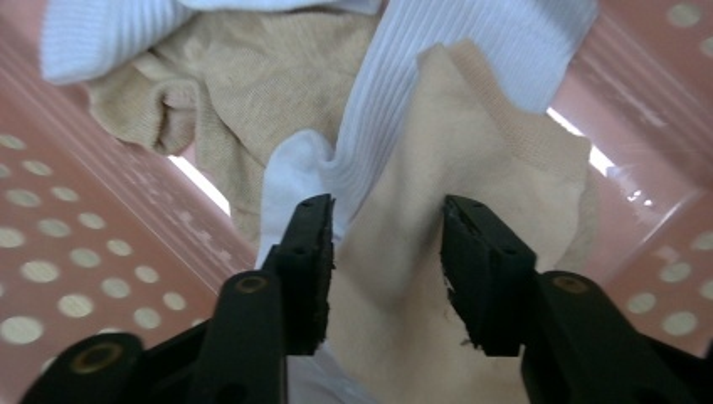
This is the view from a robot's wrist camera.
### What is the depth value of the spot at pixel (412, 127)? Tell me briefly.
In camera coordinates, the spot at pixel (412, 127) has a depth of 0.102 m.

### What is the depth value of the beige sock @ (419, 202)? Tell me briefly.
In camera coordinates, the beige sock @ (419, 202) has a depth of 0.093 m.

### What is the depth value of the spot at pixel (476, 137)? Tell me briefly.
In camera coordinates, the spot at pixel (476, 137) has a depth of 0.103 m.

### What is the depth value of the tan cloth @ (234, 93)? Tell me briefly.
In camera coordinates, the tan cloth @ (234, 93) has a depth of 0.132 m.

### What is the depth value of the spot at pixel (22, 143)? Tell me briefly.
In camera coordinates, the spot at pixel (22, 143) has a depth of 0.146 m.

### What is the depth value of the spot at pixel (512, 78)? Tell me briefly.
In camera coordinates, the spot at pixel (512, 78) has a depth of 0.133 m.

